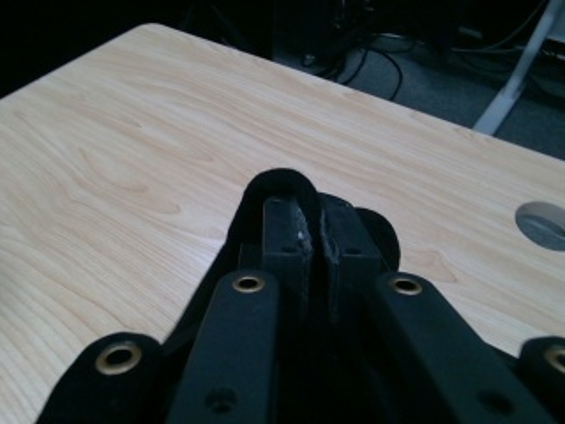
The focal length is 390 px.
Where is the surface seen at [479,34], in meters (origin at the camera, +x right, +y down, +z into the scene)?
(0.828, -0.748, 1.625)

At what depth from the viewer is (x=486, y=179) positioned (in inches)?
13.32

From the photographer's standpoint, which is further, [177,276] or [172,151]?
[172,151]

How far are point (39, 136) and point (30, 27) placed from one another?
2.280ft

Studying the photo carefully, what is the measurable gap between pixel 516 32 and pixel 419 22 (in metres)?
0.42

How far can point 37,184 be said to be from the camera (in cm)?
34.5

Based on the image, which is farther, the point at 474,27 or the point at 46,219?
the point at 474,27

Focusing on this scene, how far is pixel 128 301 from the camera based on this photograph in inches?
10.59

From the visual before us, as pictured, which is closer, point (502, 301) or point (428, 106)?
point (502, 301)

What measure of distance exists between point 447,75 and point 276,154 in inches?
57.69

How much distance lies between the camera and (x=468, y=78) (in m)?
1.54

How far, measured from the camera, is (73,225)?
31.3cm

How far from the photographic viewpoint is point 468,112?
4.607 ft

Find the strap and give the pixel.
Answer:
(279, 179)

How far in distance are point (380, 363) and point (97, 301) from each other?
253 millimetres

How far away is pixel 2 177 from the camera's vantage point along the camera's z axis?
0.35 m

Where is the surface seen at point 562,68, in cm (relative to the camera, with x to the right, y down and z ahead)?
(117.6, -60.5, 163.1)

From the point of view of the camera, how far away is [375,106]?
408mm
